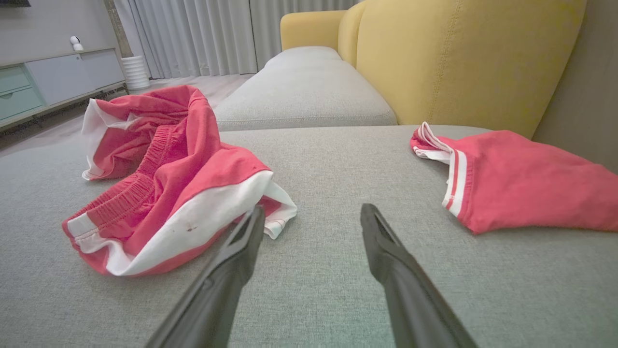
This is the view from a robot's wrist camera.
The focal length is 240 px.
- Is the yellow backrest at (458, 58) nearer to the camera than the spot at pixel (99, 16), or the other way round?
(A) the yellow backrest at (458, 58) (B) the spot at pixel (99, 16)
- A
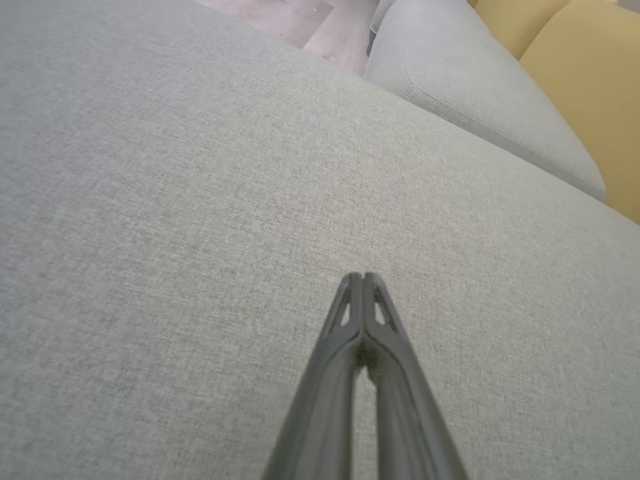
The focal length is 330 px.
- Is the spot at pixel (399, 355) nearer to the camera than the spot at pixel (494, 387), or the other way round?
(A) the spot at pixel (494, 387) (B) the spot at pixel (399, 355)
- B
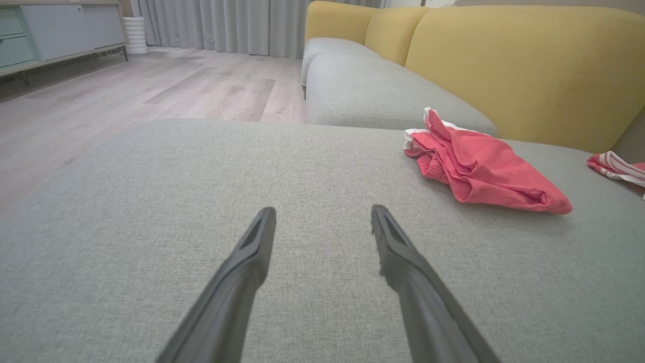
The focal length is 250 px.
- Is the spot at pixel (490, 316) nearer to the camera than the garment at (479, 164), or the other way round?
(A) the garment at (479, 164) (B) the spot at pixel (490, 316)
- B
